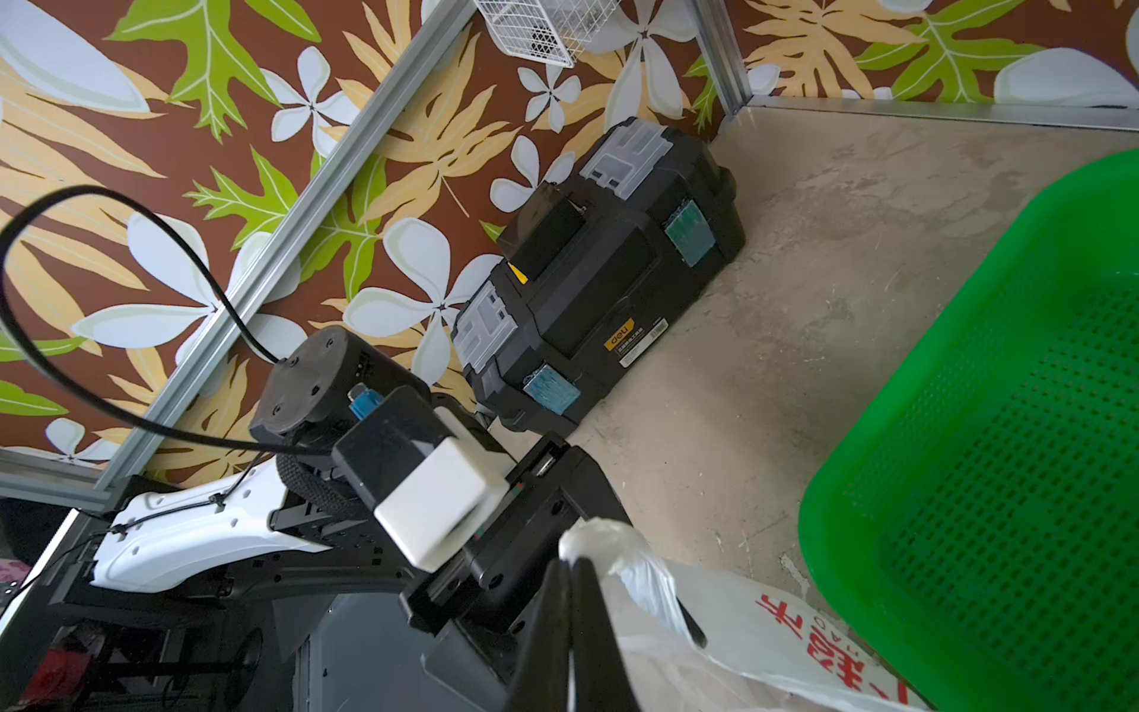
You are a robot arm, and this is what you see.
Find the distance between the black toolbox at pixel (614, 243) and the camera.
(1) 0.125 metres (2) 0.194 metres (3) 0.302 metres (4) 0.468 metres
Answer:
(4) 0.468 metres
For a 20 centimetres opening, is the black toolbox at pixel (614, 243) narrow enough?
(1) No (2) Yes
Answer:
(1) No
